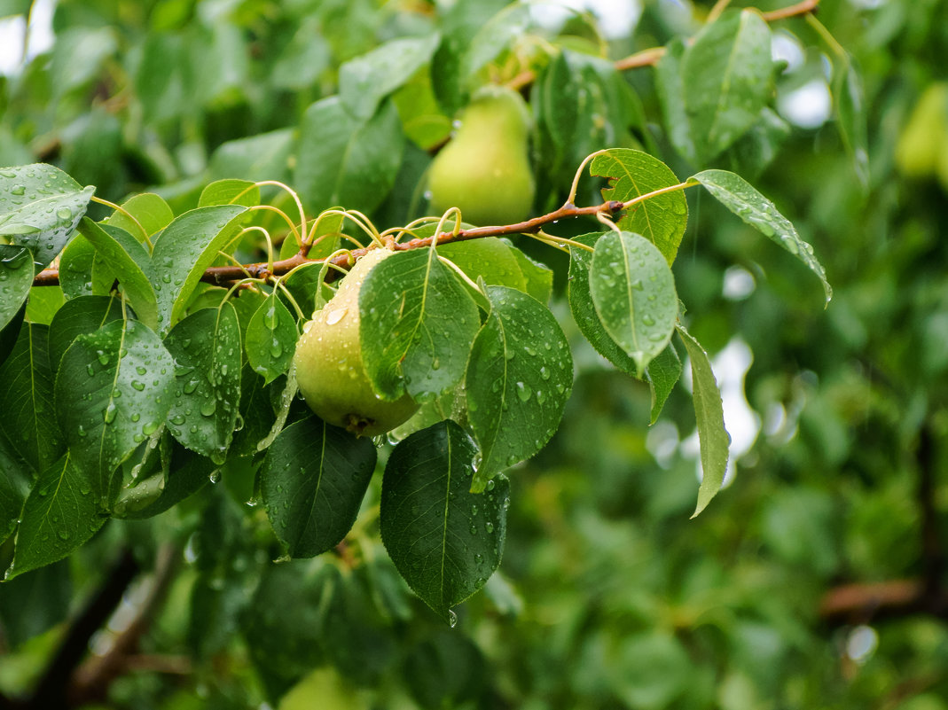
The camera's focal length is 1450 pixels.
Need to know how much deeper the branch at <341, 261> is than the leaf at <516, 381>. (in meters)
about 0.076 metres

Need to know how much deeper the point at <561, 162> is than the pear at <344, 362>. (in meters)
about 0.242 metres

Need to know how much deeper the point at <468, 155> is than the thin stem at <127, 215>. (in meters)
about 0.205 metres

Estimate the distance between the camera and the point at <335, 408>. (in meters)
about 0.530 metres

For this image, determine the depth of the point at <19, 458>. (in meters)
about 0.545 metres

